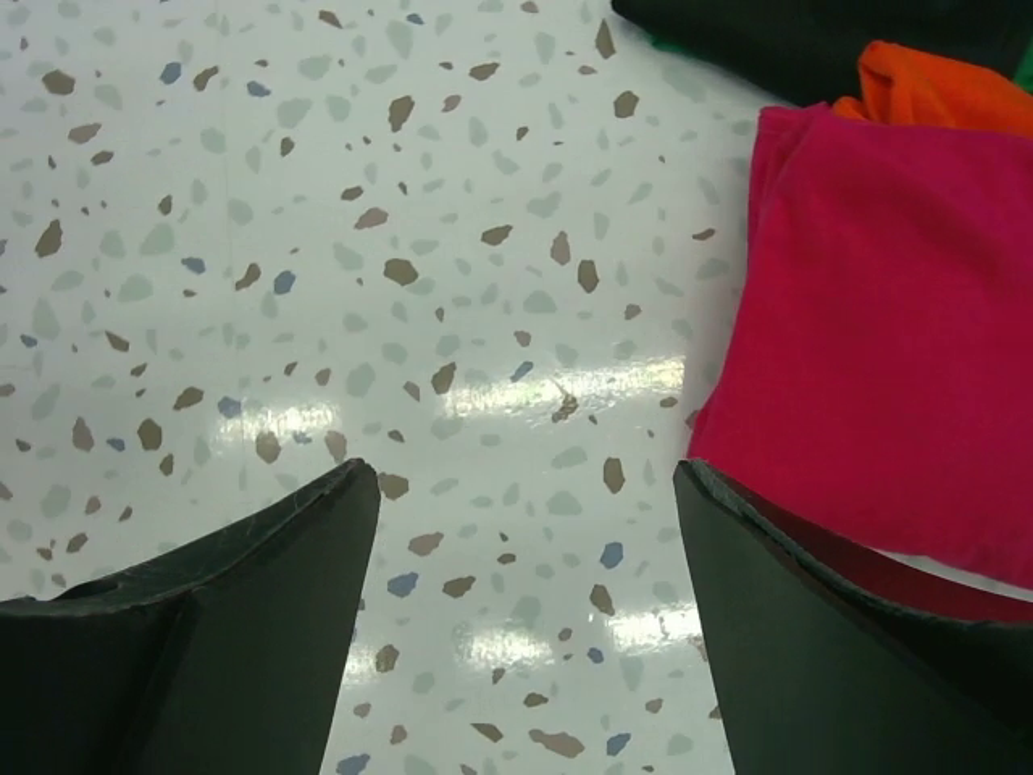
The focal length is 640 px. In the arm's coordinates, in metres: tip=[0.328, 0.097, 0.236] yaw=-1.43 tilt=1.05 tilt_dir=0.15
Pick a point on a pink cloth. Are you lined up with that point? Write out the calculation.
Pink cloth: pixel (869, 404)
Spot straight below the gripper: (537, 494)
Error right in the image ≈ 0.163 m
Error up in the image ≈ 0.041 m
Image right, in the arm's axes = (cos(yaw), sin(yaw)) = (cos(-1.43), sin(-1.43)) = (0.140, -0.990)
Image up, in the arm's axes = (-sin(yaw), cos(yaw)) = (0.990, 0.140)
Move = error right * image right + error up * image up = 0.163 * (0.140, -0.990) + 0.041 * (0.990, 0.140) = (0.063, -0.156) m
Goal = tip + move = (0.328, 0.097) + (0.063, -0.156) = (0.391, -0.059) m
Distance to move = sqrt(0.063^2 + (-0.156)^2) = 0.168 m
Lined up (within 0.02 m)? 0.168 >= 0.02, so no
